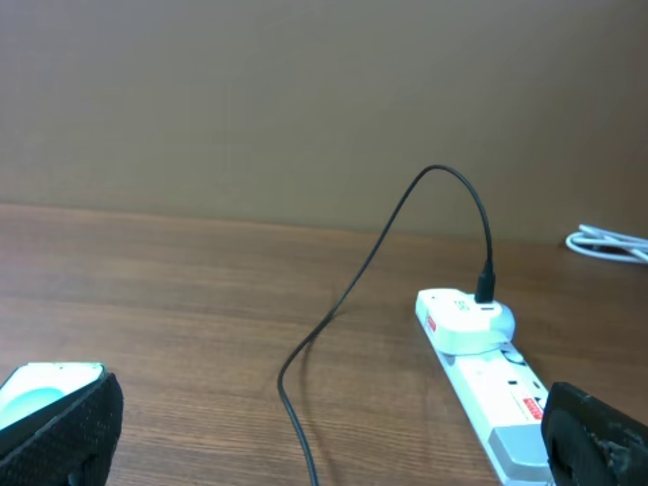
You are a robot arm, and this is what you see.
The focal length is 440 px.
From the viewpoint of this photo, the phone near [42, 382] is 32.7 centimetres away.
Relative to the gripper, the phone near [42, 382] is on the left.
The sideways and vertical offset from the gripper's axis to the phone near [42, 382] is 22.0 centimetres to the left and 16.1 centimetres down.
